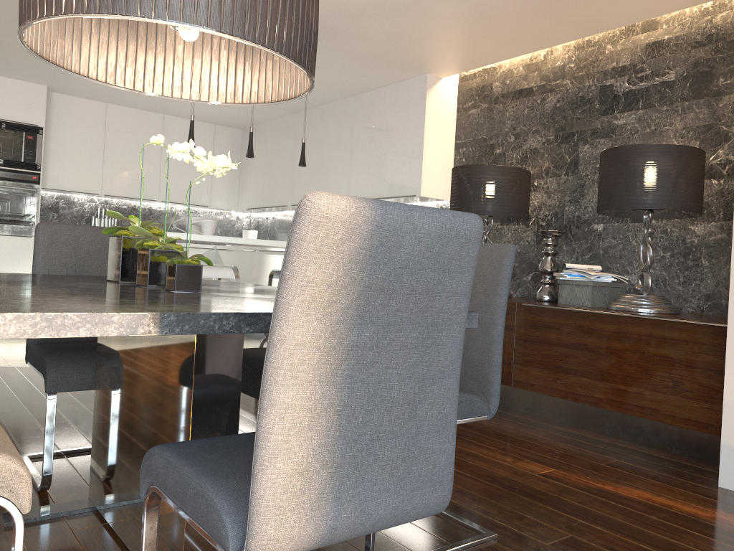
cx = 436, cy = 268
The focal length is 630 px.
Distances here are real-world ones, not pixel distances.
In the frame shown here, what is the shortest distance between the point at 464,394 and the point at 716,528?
1.10 m

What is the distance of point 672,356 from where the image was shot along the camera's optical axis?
318cm

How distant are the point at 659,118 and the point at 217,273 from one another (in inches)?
115

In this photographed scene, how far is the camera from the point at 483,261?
2148mm

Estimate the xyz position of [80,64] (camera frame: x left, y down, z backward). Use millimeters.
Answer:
(1077, -621, -1910)

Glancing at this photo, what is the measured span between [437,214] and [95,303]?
0.69 m

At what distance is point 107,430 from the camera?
6.62 ft

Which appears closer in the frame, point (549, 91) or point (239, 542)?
point (239, 542)

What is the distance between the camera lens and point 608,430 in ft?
11.4

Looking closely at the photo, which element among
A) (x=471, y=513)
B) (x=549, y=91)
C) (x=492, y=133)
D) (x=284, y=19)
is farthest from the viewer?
(x=492, y=133)

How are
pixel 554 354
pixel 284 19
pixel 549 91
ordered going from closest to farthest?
pixel 284 19
pixel 554 354
pixel 549 91

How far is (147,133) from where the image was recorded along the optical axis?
24.0 ft

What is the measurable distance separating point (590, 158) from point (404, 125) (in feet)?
5.86

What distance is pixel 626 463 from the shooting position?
297cm

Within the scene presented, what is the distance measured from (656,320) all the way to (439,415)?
240 centimetres

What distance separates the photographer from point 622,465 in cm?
294

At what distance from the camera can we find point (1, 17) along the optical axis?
457cm

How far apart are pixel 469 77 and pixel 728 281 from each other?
2.82 meters

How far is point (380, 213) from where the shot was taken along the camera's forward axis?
0.96 meters

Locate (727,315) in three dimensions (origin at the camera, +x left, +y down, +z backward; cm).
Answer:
(-170, 27, -368)

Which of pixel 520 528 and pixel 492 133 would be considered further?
pixel 492 133

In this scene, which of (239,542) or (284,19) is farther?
(284,19)

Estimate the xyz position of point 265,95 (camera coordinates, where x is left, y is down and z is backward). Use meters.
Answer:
(0.58, -0.59, -2.14)
